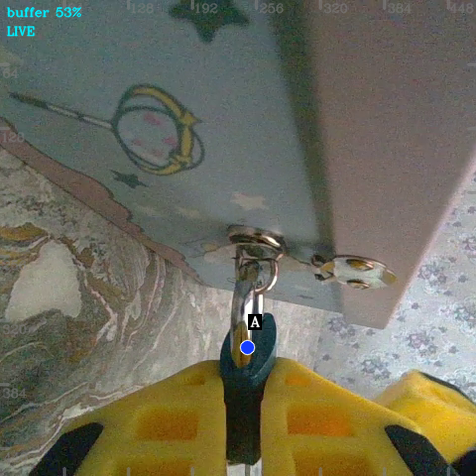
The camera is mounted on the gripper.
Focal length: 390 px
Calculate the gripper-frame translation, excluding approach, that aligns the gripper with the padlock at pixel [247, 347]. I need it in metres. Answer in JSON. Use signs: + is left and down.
{"left_m": -0.001, "down_m": -0.016}
